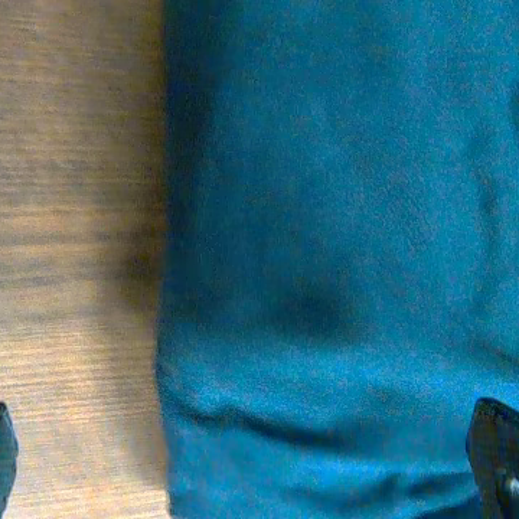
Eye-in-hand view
- Where does the navy garment seen at <437, 152> sit laterally compared with the fingertips?
- 0.064 metres to the right
- Project the fingertip-to-navy garment seen at <437, 152> vector onto the approach axis: how long is it?
- About 0.083 metres
- Looking at the wrist camera feed, what's the up/down separation between the navy garment seen at <437, 152> and the gripper's pointing line?
- 0.037 metres up
